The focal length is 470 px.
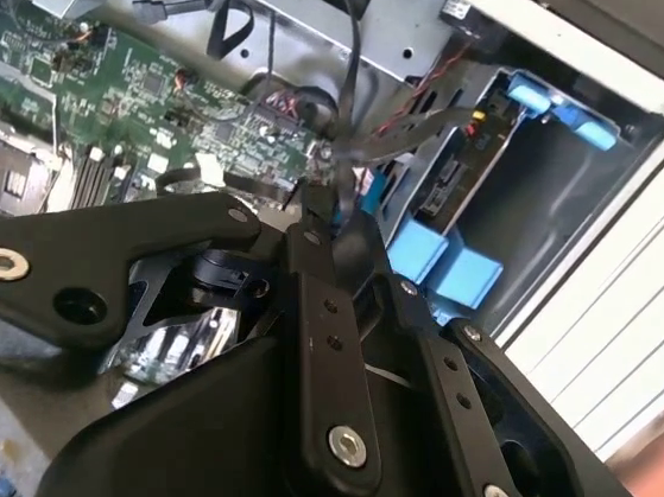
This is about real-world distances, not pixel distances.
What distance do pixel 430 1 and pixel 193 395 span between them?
22.0cm

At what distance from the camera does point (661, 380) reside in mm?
439

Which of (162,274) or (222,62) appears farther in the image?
(222,62)

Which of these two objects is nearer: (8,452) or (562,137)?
(8,452)

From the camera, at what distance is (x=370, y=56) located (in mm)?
236

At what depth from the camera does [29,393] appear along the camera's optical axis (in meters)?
0.06

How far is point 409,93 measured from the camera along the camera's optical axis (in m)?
0.33

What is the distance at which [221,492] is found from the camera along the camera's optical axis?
0.06 m

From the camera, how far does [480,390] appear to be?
10.7 cm

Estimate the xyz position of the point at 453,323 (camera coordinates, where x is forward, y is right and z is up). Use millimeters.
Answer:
(117, 30, -18)

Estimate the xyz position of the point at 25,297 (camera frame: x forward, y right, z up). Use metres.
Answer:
(0.063, -0.042, -0.007)

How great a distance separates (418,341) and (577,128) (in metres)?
0.14

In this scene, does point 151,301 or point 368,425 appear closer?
point 368,425

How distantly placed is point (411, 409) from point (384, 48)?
19.7 centimetres

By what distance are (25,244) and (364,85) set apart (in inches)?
11.44

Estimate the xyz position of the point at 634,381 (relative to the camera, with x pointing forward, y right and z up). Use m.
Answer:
(0.440, 0.279, -0.123)

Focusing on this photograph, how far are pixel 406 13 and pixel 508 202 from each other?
120 mm

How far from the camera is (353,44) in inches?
9.00

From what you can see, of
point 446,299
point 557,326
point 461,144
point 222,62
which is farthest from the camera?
point 557,326

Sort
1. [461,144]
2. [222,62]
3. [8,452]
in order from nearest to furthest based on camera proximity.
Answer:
[8,452] → [461,144] → [222,62]

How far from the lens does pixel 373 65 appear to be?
23.8 cm

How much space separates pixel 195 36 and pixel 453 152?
21.1 cm

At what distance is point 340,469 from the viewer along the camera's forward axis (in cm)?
6.1
